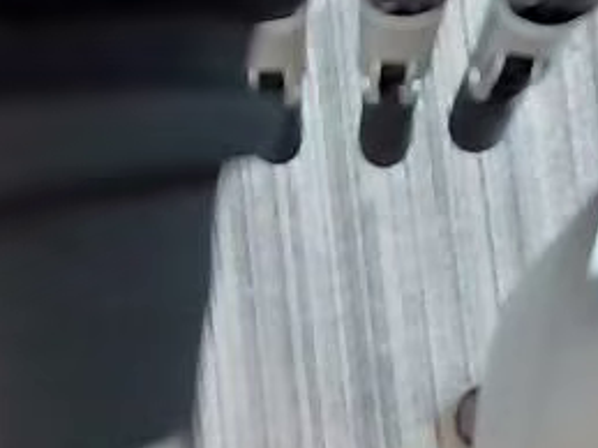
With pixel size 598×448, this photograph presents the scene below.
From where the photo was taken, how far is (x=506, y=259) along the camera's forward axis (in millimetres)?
540

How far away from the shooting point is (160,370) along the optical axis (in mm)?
82

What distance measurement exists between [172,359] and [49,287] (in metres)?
0.026

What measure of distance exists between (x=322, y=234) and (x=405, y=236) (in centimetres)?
7.1

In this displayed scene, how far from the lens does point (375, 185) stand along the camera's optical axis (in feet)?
1.937

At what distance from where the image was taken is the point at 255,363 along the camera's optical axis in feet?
1.943

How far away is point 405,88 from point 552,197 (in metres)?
0.400

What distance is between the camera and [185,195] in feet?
0.187

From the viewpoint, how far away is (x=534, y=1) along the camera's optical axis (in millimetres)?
145

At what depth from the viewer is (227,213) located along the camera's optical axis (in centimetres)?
63.3

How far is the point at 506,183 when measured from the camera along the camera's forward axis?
554 mm

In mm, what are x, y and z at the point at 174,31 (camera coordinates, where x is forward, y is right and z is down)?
(55, -10, -15)

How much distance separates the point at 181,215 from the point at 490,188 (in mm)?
525

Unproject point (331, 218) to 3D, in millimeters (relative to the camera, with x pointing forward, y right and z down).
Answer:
(598, 27, -4)

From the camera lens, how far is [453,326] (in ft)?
1.778

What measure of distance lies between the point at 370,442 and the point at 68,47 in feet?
1.737

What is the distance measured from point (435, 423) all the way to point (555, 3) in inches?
17.15

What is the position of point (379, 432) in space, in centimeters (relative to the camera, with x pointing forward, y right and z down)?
(54.1, 6.5, 16.7)
